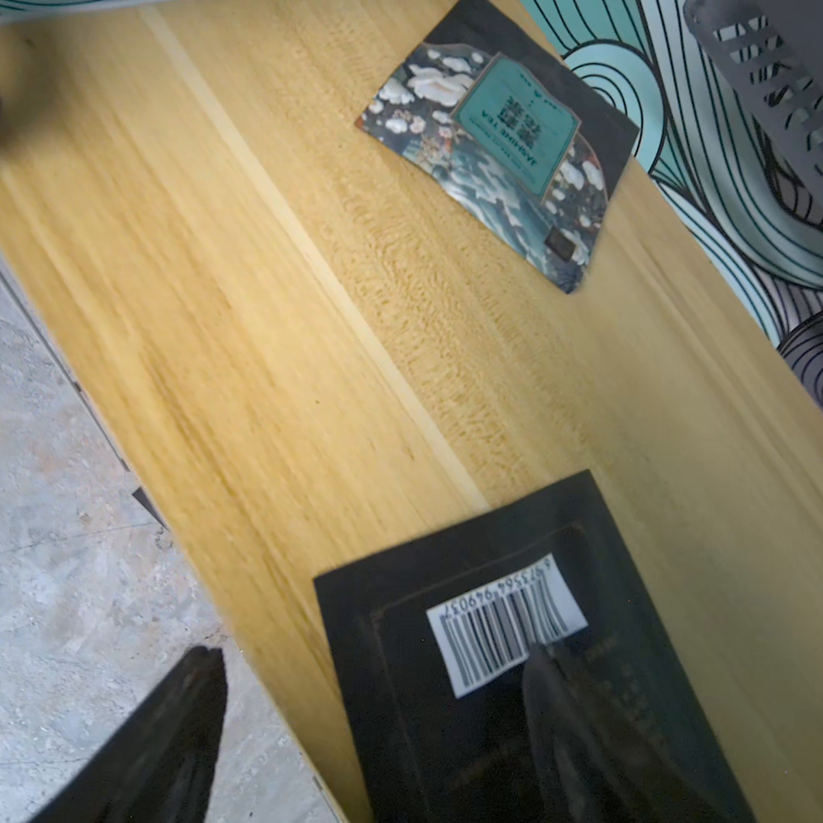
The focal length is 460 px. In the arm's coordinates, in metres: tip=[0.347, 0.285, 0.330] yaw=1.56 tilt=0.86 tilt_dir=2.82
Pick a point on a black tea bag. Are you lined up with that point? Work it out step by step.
Black tea bag: at (413, 642)
Spot straight below the gripper: (368, 669)
Error right in the picture ≈ 0.007 m
Error up in the picture ≈ 0.006 m
Picture right, in the arm's axes = (cos(yaw), sin(yaw)) = (cos(1.56), sin(1.56)) = (0.011, 1.000)
Picture up, in the arm's axes = (-sin(yaw), cos(yaw)) = (-1.000, 0.011)
Move = error right * picture right + error up * picture up = 0.007 * (0.011, 1.000) + 0.006 * (-1.000, 0.011) = (-0.006, 0.007) m
Goal = tip + move = (0.347, 0.285) + (-0.006, 0.007) = (0.341, 0.292) m
Distance to move = sqrt((-0.006)^2 + 0.007^2) = 0.009 m
Lined up (within 0.02 m)? 0.009 < 0.02, so yes
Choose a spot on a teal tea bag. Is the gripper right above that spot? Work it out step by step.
Teal tea bag: at (499, 142)
Spot straight below the gripper: (368, 669)
Error right in the picture ≈ 0.039 m
Error up in the picture ≈ 0.139 m
Picture right, in the arm's axes = (cos(yaw), sin(yaw)) = (cos(1.56), sin(1.56)) = (0.011, 1.000)
Picture up, in the arm's axes = (-sin(yaw), cos(yaw)) = (-1.000, 0.011)
Move = error right * picture right + error up * picture up = 0.039 * (0.011, 1.000) + 0.139 * (-1.000, 0.011) = (-0.139, 0.041) m
Goal = tip + move = (0.347, 0.285) + (-0.139, 0.041) = (0.208, 0.326) m
Distance to move = sqrt((-0.139)^2 + 0.041^2) = 0.145 m
Lined up (within 0.02 m)? 0.145 >= 0.02, so no
